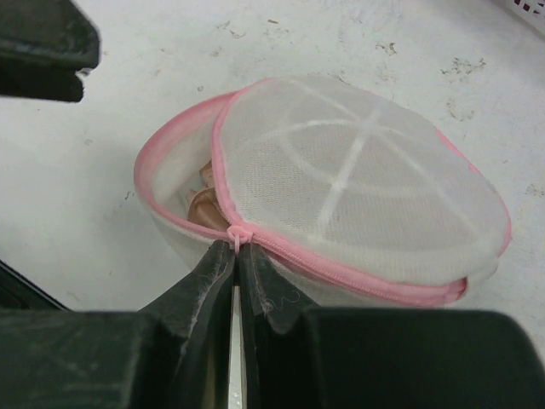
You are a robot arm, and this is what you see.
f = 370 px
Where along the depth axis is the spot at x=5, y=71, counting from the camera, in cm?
17.3 cm

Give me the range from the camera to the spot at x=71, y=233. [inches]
12.8 in

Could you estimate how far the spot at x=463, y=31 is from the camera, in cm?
36.2 cm

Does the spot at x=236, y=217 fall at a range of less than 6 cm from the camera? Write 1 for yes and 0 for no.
0

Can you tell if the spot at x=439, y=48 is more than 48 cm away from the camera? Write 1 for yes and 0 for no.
0

